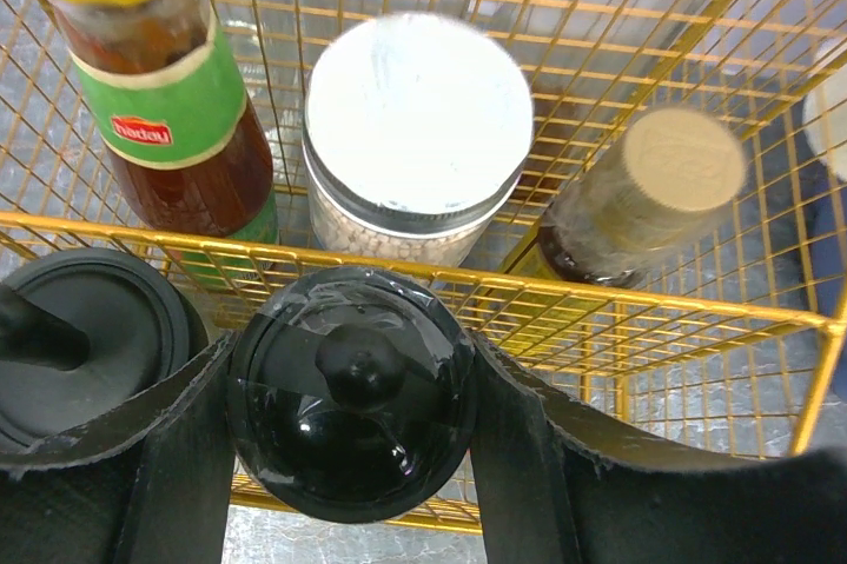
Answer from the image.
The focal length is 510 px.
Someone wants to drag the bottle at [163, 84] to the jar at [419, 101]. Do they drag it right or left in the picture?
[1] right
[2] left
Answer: [1] right
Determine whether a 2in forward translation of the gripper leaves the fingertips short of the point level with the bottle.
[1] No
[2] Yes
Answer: [1] No
